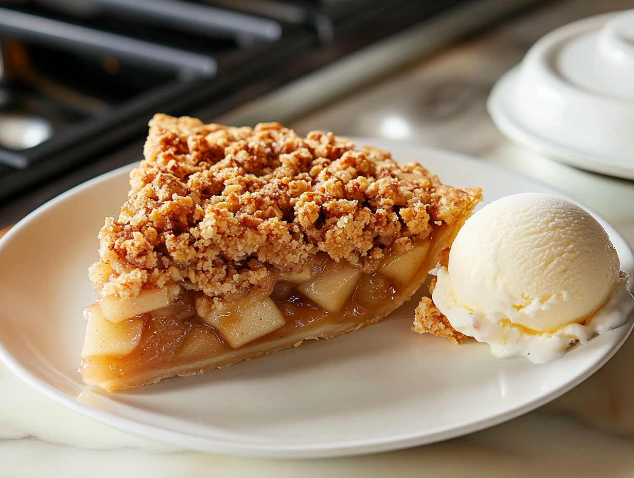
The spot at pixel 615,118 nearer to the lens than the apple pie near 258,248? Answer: No.
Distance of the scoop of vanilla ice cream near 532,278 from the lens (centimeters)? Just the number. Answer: 30.2
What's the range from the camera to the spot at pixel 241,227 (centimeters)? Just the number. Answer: 30.9
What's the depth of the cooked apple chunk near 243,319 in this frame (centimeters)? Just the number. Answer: 32.0
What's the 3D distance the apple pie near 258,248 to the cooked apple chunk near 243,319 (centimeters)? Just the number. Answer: 2.3
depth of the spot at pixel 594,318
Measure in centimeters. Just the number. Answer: 30.0
